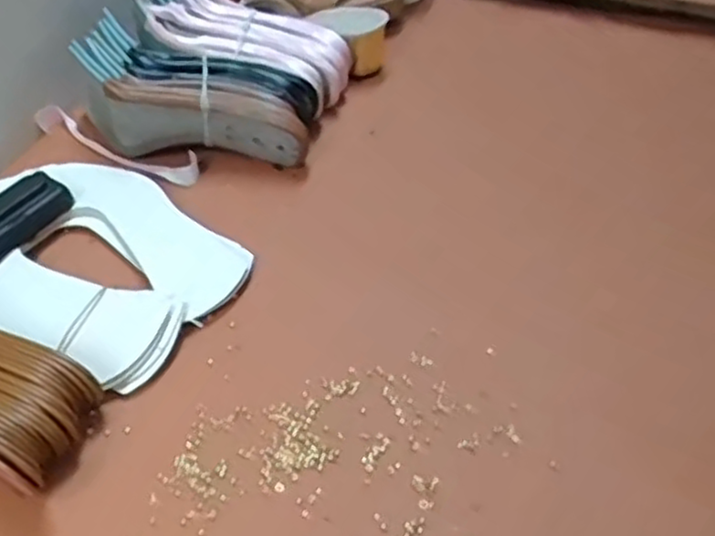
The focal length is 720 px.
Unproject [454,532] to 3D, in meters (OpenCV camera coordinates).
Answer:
(0.056, 0.153, 0.426)

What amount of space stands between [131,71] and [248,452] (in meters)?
0.363

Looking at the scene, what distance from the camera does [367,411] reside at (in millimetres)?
480

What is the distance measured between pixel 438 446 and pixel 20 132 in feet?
1.639

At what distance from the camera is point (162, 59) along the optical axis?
0.643m

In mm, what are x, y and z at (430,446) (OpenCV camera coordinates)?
(46, 113, 465)

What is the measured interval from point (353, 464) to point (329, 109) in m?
0.379

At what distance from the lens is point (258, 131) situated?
0.625 m

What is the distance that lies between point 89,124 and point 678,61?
0.626 meters

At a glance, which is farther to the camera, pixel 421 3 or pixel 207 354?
pixel 421 3

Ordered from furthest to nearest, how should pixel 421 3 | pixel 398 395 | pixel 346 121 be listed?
pixel 421 3 → pixel 346 121 → pixel 398 395

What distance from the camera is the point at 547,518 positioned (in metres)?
0.427

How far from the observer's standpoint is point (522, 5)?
32.17 inches

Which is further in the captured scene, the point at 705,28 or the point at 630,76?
the point at 630,76

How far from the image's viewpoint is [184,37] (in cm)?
67.2

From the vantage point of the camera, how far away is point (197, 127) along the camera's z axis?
2.048 ft

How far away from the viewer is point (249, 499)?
17.43 inches

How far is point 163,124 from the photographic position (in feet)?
2.033

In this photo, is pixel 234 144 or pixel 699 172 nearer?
pixel 234 144

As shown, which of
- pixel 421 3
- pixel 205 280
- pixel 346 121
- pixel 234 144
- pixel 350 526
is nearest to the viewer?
pixel 350 526

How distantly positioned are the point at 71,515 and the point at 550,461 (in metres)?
0.294

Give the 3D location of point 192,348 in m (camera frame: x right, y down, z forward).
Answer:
(-0.119, 0.058, 0.516)

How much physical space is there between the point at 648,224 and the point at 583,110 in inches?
7.70
